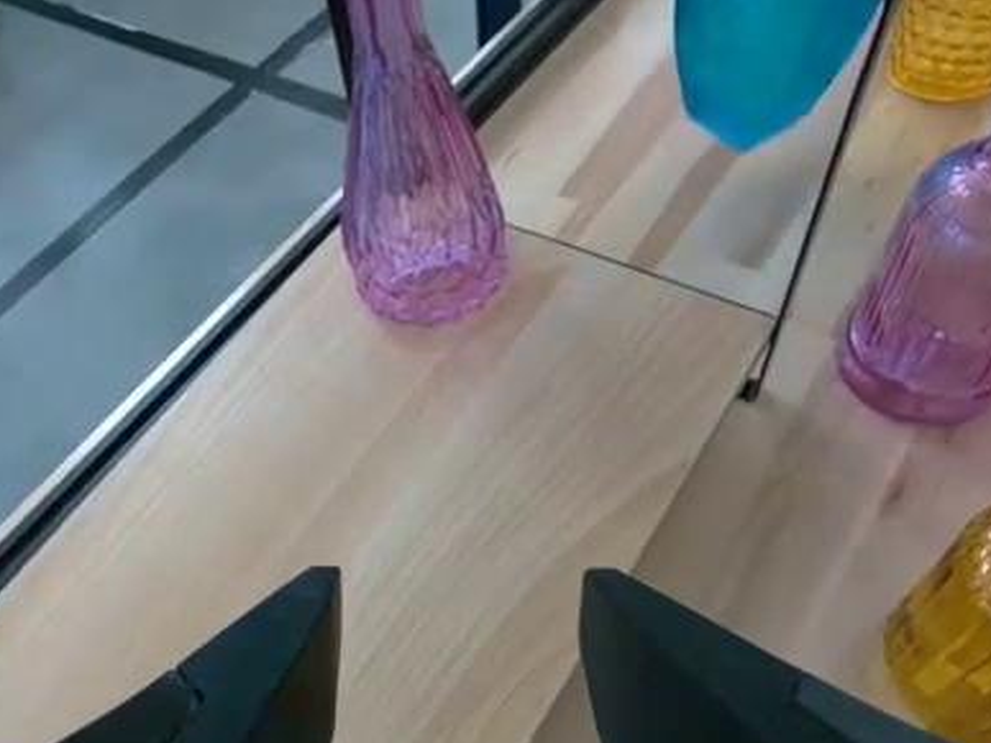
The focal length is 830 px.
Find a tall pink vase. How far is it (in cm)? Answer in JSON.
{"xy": [423, 221], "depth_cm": 31.8}
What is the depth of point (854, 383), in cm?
35.0
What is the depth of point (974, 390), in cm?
32.1
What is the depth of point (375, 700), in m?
0.271
